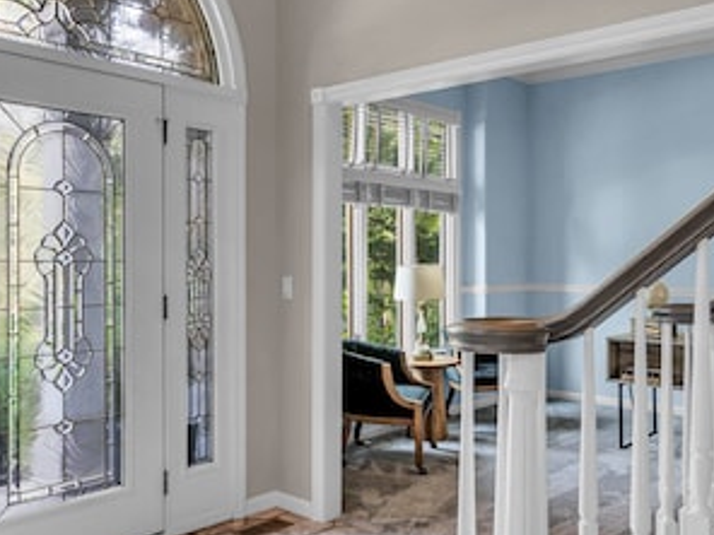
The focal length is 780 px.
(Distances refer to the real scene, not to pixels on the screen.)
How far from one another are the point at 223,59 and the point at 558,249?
13.9ft

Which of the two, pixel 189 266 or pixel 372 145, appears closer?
pixel 189 266

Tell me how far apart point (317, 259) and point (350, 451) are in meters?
1.95

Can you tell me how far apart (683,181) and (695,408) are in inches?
202

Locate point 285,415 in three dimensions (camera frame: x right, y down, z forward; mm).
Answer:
(-369, 776, 4086)

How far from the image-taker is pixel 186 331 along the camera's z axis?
370cm

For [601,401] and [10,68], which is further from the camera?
[601,401]

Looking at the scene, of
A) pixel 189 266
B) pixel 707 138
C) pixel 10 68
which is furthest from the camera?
pixel 707 138

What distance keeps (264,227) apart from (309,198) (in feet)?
0.95

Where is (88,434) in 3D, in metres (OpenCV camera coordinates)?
(-1.14, 0.71, 3.34)

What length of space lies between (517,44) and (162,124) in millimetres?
1602

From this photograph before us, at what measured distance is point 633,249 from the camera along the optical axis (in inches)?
258

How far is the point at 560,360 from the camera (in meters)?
7.14

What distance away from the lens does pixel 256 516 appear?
394 cm

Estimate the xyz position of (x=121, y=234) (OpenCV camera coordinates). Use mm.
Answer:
(-1019, -142, 3407)

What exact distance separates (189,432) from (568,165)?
183 inches

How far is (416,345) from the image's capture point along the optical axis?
632cm

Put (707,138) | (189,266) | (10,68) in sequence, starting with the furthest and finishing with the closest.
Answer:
1. (707,138)
2. (189,266)
3. (10,68)

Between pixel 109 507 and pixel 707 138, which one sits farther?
pixel 707 138

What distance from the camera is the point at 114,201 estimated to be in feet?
11.1

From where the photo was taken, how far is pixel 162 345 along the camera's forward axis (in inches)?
141

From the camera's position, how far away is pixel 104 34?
3.44 meters

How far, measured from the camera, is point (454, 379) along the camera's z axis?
5.78m
